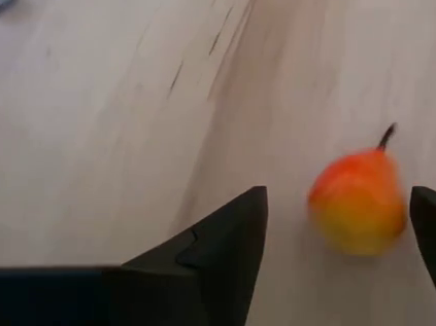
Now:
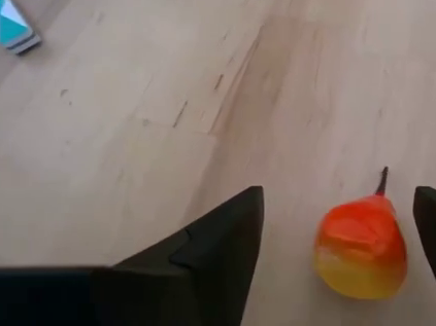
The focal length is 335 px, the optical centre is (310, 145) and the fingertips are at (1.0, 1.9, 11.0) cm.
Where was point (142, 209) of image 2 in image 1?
[143, 179]
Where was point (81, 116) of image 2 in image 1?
[71, 79]
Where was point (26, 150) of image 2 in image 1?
[16, 116]
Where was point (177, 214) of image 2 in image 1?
[180, 184]
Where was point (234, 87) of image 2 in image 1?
[232, 48]
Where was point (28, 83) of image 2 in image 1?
[9, 42]
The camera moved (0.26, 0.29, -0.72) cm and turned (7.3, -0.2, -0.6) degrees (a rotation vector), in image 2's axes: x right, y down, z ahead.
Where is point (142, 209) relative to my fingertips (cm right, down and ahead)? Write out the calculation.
In image 1: (143, 179)
Lens distortion: small
Corrected for the turn = (143, 179) rotated by (-7.3, 0.2, 0.6) degrees = (140, 221)
Parallax in y = 221 − 209 = 12 px
Pixels from centre = 221 − 145 = 76 px
Depth = (focal length × move down − pixels from centre × move ahead) ÷ parallax = (335 × 0.29 − 76 × (-0.72)) ÷ 12 = (97.15 − (-54.72)) ÷ 12 = 151.87 ÷ 12 = 12.7 cm
Right of the camera = (x − centre x) × depth ÷ focal length = (142 − 310) × 12.7 ÷ 335 = -6.4 cm
Down from the camera = (y − centre y) × depth ÷ focal length = (209 − 145) × 12.7 ÷ 335 = 2.4 cm
From the fingertips = (right, down, depth) − fingertips = (-6.4, 2.4, 12.7) − (1.0, 1.9, 11.0) = (-7.4, 0.5, 1.7) cm
Would closing now pinch that exact spot? no
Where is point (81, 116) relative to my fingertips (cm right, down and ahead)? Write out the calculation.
In image 1: (71, 79)
Lens distortion: small
Corrected for the turn = (71, 79) rotated by (-7.3, 0.2, 0.6) degrees = (77, 120)
Parallax in x = 77 − 81 = -4 px, too small to triangulate
Estimated depth ≈ 14.9 cm
Right of the camera = (x − centre x) × depth ÷ focal length = (81 − 310) × 14.9 ÷ 335 = -10.2 cm
Down from the camera = (y − centre y) × depth ÷ focal length = (116 − 145) × 14.9 ÷ 335 = -1.3 cm
From the fingertips = (right, down, depth) − fingertips = (-10.2, -1.3, 14.9) − (1.0, 1.9, 11.0) = (-11.2, -3.2, 3.9) cm
Would closing now pinch that exact spot? no
